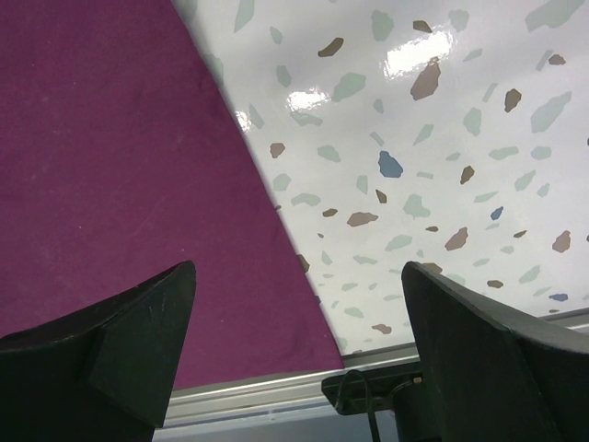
The camera sees pixel (82, 122) at a depth of 21.2 centimetres.
Out of pixel (44, 82) and pixel (552, 327), closest to the camera is pixel (552, 327).
From where the picture was taken, pixel (91, 172) is about 23.3 centimetres away.
The camera sees pixel (371, 44) at a depth of 18.3 centimetres.
The camera depth at pixel (308, 53) is 18.7 centimetres.
From the lens, pixel (269, 275) is about 29.0 centimetres away.
